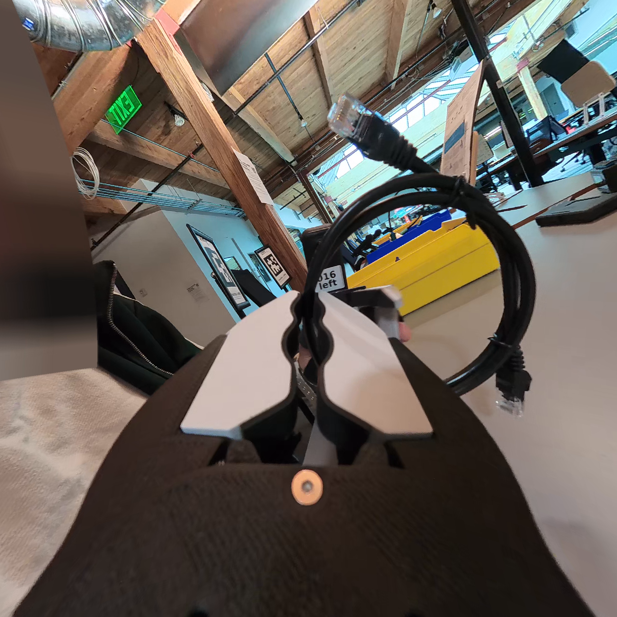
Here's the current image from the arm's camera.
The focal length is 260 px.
Distance of pixel (565, 198) from the lens? (in meters)
=> Approximately 0.61 meters
Looking at this photo, what's the depth of pixel (163, 143)? (in meters)
=> Approximately 3.56 meters
How much distance separates the camera from pixel (592, 447)? (in meters)
=> Approximately 0.15 meters
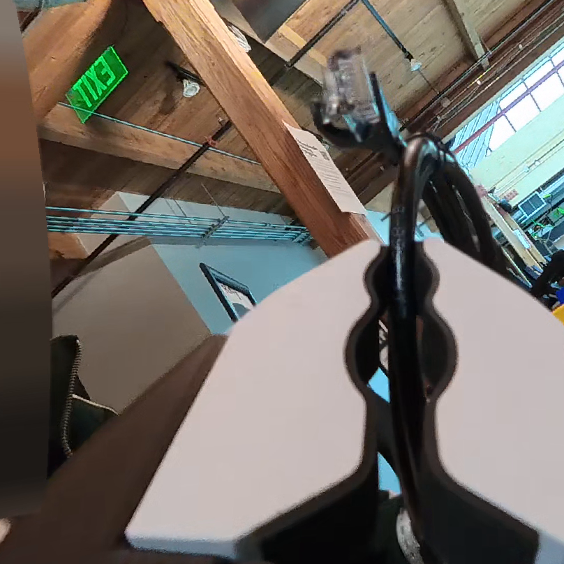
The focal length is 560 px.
Distance of pixel (305, 88) from the lens? (in meters)
=> Approximately 4.89 meters
Looking at this photo, what's the depth of pixel (539, 314)? (in meters)
=> Approximately 0.09 meters
How much distance separates the camera from pixel (232, 364)? (in meters)
=> Approximately 0.09 meters
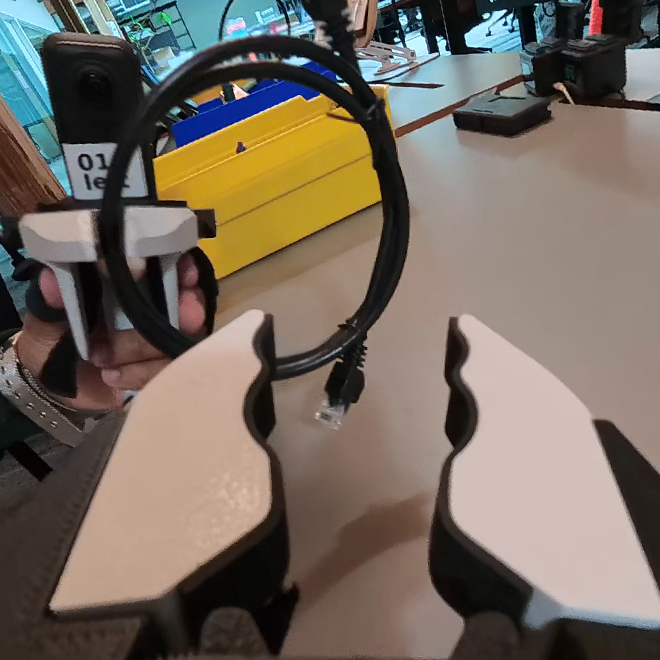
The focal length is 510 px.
Distance of pixel (386, 78) from the lens? (in meters)
=> Approximately 1.19 meters
Looking at this photo, what's the depth of pixel (142, 584)? (in meters)
=> Approximately 0.07 meters
How much distance separates the camera from pixel (600, 73)? (in meters)
=> Approximately 0.56 meters
